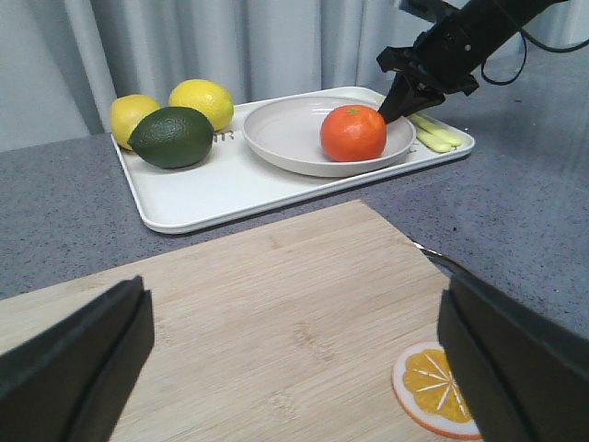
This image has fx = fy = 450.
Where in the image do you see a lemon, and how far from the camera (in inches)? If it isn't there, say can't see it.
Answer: (207,102), 21 inches
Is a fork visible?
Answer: nope
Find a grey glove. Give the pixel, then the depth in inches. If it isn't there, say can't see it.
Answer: can't see it
